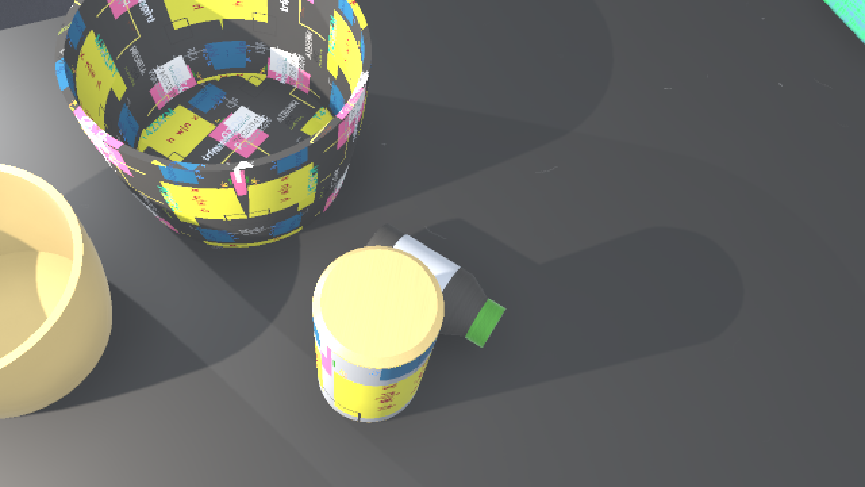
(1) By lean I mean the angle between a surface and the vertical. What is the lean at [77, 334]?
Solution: 3°
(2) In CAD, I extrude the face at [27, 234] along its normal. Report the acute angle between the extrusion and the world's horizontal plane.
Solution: 10°
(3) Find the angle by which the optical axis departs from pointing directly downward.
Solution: 28°
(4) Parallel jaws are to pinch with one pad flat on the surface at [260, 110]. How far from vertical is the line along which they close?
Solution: 0°
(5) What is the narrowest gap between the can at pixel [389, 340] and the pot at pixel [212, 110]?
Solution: 6.8 centimetres
